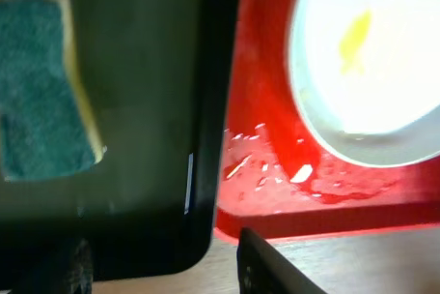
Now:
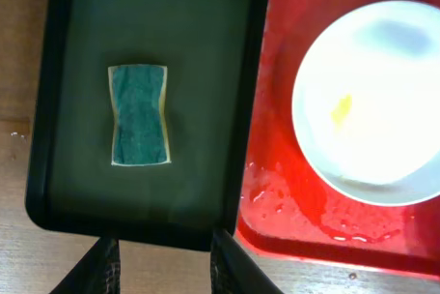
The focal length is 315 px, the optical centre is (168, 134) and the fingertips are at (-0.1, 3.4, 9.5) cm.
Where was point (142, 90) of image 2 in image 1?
[24, 51]
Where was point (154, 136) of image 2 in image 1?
[67, 128]
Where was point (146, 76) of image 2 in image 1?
[25, 23]
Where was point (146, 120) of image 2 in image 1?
[46, 104]
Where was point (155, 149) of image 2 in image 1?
[73, 148]
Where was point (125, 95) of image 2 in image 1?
out of view
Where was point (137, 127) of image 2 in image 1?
[32, 120]
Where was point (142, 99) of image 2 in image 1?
[28, 67]
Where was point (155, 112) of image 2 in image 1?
[61, 84]
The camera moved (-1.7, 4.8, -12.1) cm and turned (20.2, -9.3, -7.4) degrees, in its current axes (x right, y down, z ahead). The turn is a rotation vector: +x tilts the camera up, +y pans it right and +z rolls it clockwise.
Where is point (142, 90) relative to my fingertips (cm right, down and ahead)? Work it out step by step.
Match in image 1: (24, 51)
Lens distortion: small
Without the rotation = (24, 51) rotated by (-20.2, 9.3, 7.4) degrees = (90, 152)
Disparity in y = 152 - 90 = 62 px
Pixels from centre = 152 - 134 = 18 px
Depth = (focal length * move down - pixels from centre * move ahead) / disparity = (315 * 4.8 - 18 * (-12.1)) / 62 = (1512 - (-217.8)) / 62 = 1729.8 / 62 = 27.9 cm
Right of the camera = (x - centre x) * depth / focal length = (142 - 168) * 27.9 / 315 = -2.3 cm
Down from the camera = (y - centre y) * depth / focal length = (90 - 134) * 27.9 / 315 = -3.9 cm
Offset = (right, down, depth) - fingertips = (-2.3, -3.9, 27.9) - (-0.1, 3.4, 9.5) = (-2.2, -7.3, 18.4) cm
Would the fingertips close on that exact spot? no
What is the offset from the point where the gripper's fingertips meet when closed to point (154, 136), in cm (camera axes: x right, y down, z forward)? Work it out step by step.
Match in image 1: (67, 128)
Lens distortion: small
Without the rotation = (67, 128) rotated by (-20.2, 9.3, 7.4) degrees = (112, 231)
Disparity in y = 231 - 136 = 95 px
Pixels from centre = 231 - 134 = 97 px
Depth = (focal length * move down - pixels from centre * move ahead) / disparity = (315 * 4.8 - 97 * (-12.1)) / 95 = (1512 - (-1173.7)) / 95 = 2685.7 / 95 = 28.3 cm
Right of the camera = (x - centre x) * depth / focal length = (154 - 168) * 28.3 / 315 = -1.3 cm
Down from the camera = (y - centre y) * depth / focal length = (136 - 134) * 28.3 / 315 = 0.2 cm
Offset = (right, down, depth) - fingertips = (-1.3, 0.2, 28.3) - (-0.1, 3.4, 9.5) = (-1.2, -3.2, 18.8) cm
Would the fingertips close on that exact spot? no
